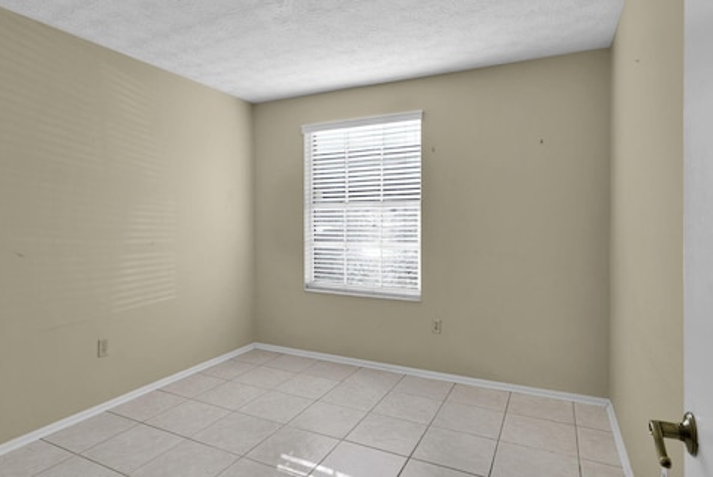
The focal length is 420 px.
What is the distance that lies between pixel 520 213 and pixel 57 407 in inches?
138

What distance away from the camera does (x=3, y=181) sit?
7.59ft

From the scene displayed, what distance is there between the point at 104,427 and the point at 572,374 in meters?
3.28

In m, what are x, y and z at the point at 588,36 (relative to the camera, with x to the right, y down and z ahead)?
(1.54, -1.35, 2.84)

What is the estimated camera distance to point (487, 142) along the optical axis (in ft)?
11.1

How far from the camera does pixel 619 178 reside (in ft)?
8.56

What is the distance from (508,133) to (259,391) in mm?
2789

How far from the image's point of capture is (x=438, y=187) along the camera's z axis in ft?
11.7

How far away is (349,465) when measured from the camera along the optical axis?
2.33 m

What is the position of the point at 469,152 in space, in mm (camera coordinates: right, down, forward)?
(910, -700, 3438)

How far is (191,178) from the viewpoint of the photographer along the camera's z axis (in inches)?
142

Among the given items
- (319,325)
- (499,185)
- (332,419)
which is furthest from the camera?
(319,325)

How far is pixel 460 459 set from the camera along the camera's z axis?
2.41 m

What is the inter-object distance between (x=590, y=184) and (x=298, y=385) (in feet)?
8.82

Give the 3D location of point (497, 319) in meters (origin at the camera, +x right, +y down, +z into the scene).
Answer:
(1.11, 0.64, 3.42)

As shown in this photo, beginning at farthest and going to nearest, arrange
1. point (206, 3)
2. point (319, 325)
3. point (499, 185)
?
1. point (319, 325)
2. point (499, 185)
3. point (206, 3)

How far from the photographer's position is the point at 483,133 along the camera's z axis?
3388 mm

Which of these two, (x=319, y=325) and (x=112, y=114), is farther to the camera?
(x=319, y=325)

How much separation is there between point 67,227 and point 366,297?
241 centimetres

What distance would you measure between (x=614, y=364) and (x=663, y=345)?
1527 mm

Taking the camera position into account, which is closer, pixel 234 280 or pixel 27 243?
pixel 27 243

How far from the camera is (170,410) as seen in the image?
2930mm

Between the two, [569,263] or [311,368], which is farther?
[311,368]
